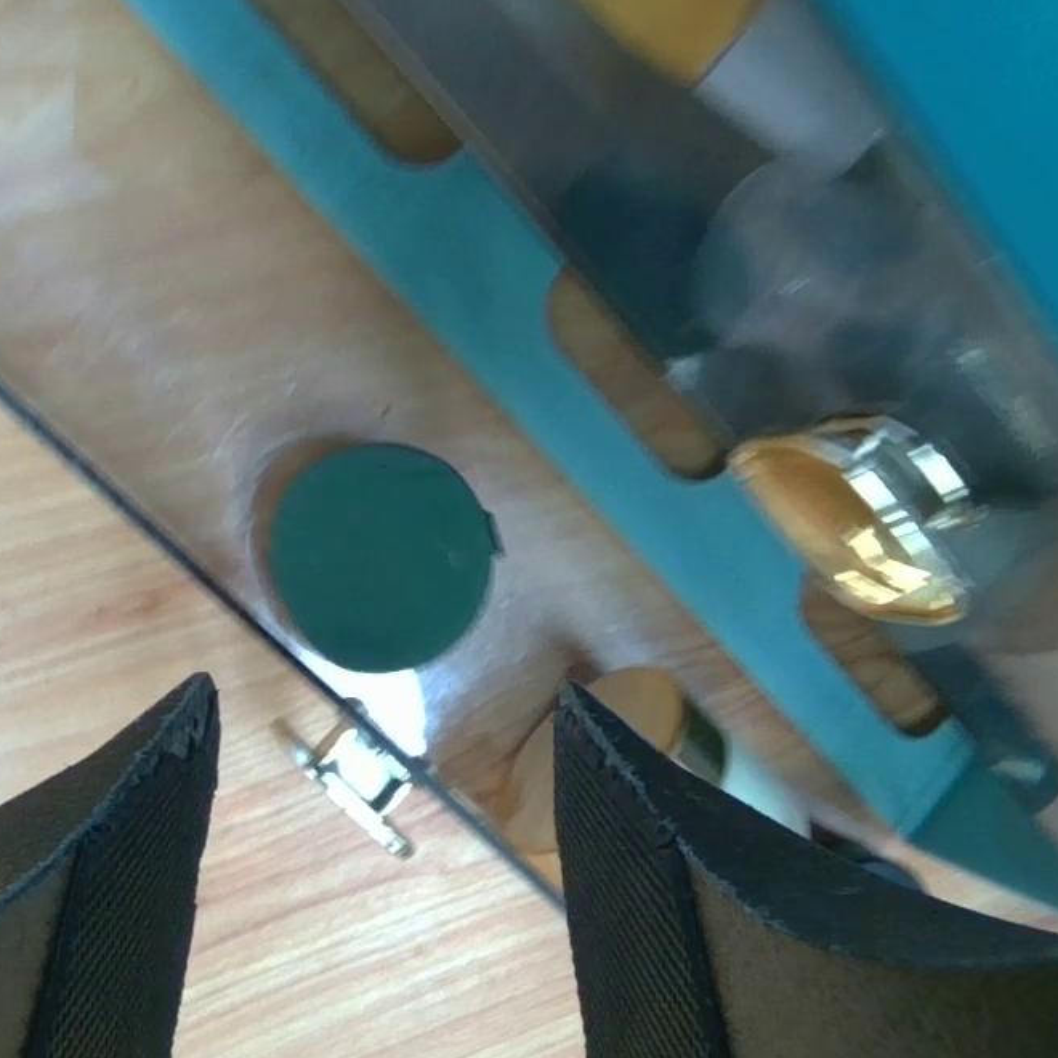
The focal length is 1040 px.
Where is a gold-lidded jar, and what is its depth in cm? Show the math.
Pixel: (855, 516)
Endpoints: (809, 428), (961, 616)
Size in the image = √((961 - 809)² + (616 - 428)²) = 242 px
Actual size ≈ 3.5 cm
Depth = focal length × actual size / size in the image = 1040 × 3.5 / 242 = 15.0 cm
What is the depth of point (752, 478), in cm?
15.9
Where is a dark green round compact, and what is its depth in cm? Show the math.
Pixel: (379, 557)
Endpoints: (313, 464), (449, 648)
Size in the image = √((449 - 313)² + (648 - 464)²) = 229 px
Actual size ≈ 5.8 cm
Depth = focal length × actual size / size in the image = 1040 × 5.8 / 229 = 26.3 cm
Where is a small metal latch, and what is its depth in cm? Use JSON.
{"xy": [361, 784], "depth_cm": 25.8}
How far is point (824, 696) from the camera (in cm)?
29.8
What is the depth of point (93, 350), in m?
0.237
